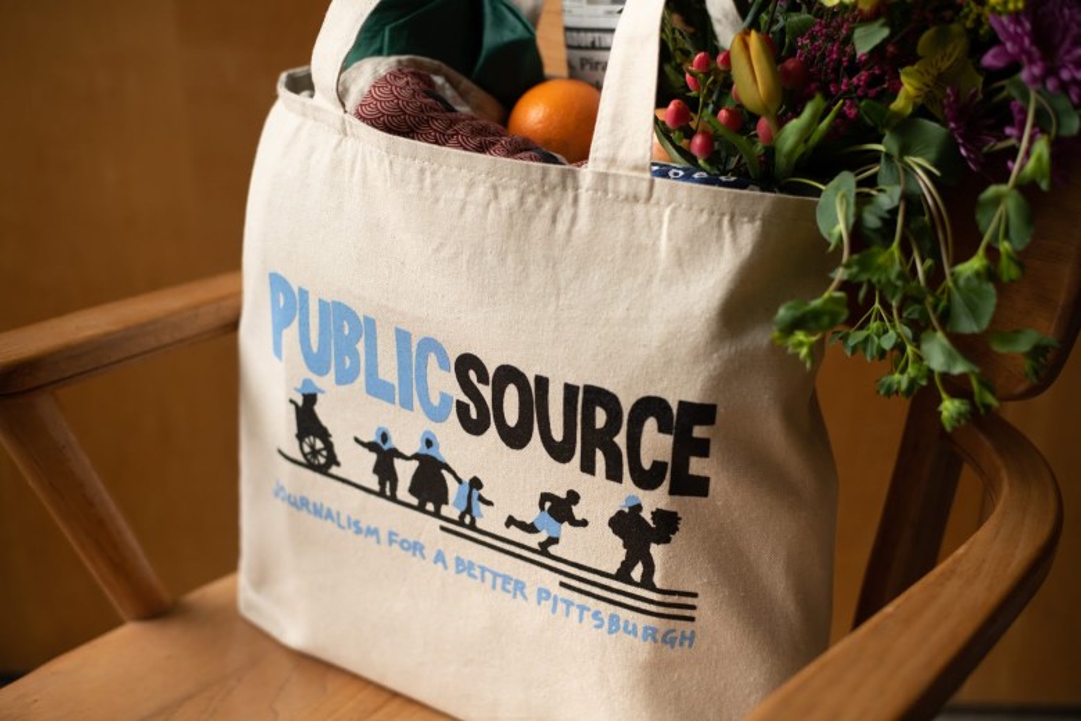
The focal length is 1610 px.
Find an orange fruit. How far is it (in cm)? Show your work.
Location: (557, 117)
Edges: (510, 111), (596, 121)
Apparent span = √((596 − 510)² + (121 − 111)²) = 87 px
True span ≈ 7.2 cm
Depth = focal length × true span ÷ apparent span = 1610 × 7.2 ÷ 87 = 133.2 cm
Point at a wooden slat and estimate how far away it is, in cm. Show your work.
Location: (911, 508)
Edges: (858, 624), (936, 394)
Apparent span = √((936 − 858)² + (624 − 394)²) = 243 px
True span ≈ 20.2 cm
Depth = focal length × true span ÷ apparent span = 1610 × 20.2 ÷ 243 = 133.8 cm
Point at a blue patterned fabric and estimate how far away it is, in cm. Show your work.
Location: (700, 176)
Edges: (650, 168), (768, 189)
Apparent span = √((768 − 650)² + (189 − 168)²) = 120 px
True span ≈ 8.7 cm
Depth = focal length × true span ÷ apparent span = 1610 × 8.7 ÷ 120 = 116.7 cm
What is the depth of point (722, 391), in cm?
115.2
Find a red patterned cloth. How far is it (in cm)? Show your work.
Location: (440, 118)
Edges: (365, 93), (561, 162)
Apparent span = √((561 − 365)² + (162 − 93)²) = 208 px
True span ≈ 16.4 cm
Depth = focal length × true span ÷ apparent span = 1610 × 16.4 ÷ 208 = 126.9 cm
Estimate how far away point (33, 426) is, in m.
1.315
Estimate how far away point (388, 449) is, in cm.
130.7
